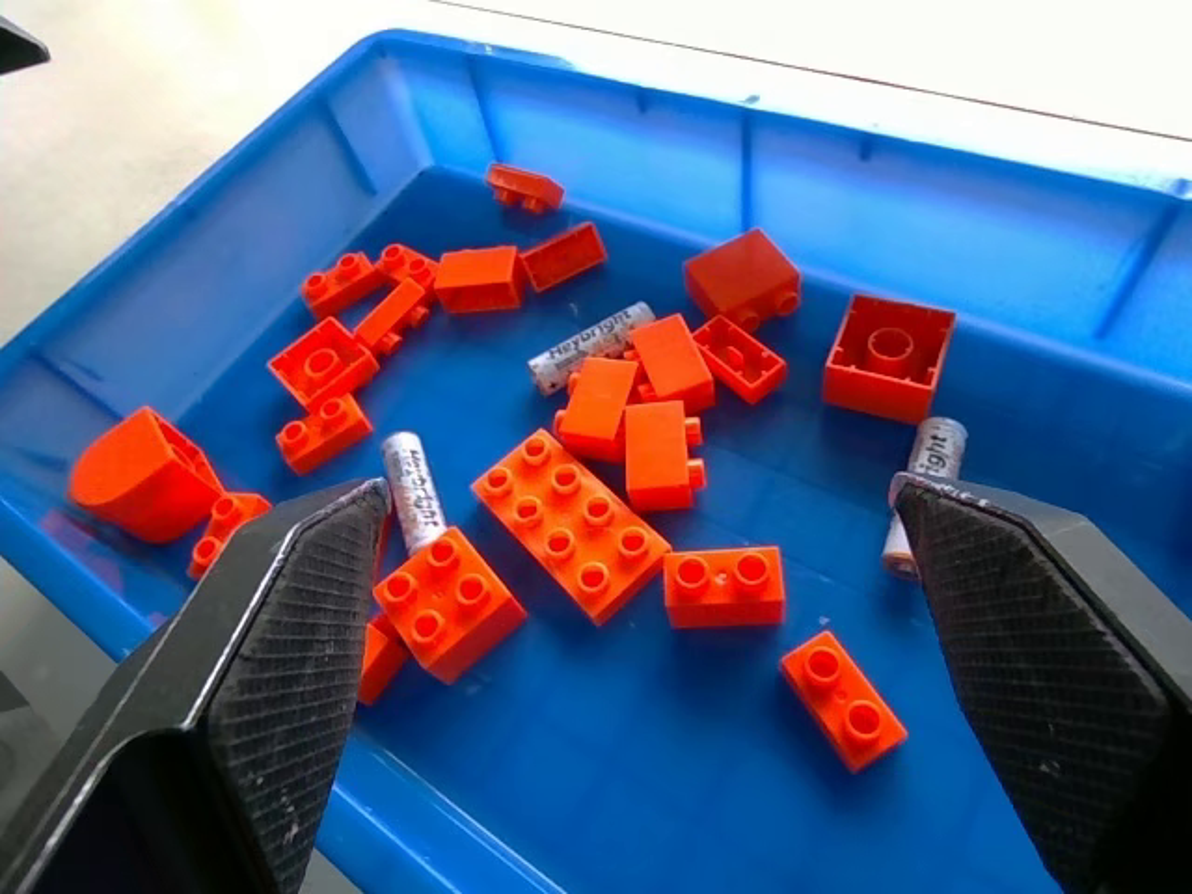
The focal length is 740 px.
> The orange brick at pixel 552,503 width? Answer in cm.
2.8 centimeters
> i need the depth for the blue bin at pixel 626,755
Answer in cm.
18.3 centimeters
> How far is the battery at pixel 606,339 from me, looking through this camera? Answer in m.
0.242 meters
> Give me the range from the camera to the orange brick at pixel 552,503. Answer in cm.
21.1 centimeters
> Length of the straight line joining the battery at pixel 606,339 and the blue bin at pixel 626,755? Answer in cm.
12.7 centimeters
